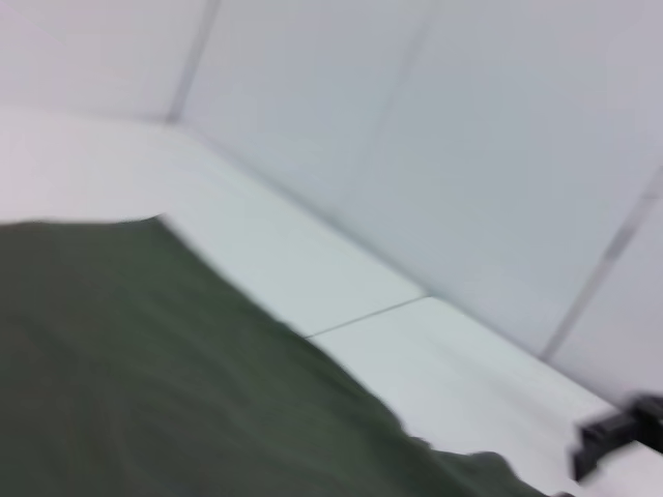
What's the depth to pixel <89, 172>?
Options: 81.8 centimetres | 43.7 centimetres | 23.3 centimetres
81.8 centimetres

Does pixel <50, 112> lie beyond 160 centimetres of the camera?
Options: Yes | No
No

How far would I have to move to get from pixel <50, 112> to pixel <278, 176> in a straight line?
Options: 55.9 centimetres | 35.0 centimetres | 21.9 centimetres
35.0 centimetres

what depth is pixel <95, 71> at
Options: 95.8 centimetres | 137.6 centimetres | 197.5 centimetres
95.8 centimetres

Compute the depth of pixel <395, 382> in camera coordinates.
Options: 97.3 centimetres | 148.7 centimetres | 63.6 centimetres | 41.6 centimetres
63.6 centimetres

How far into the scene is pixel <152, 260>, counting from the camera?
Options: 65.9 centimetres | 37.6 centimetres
65.9 centimetres

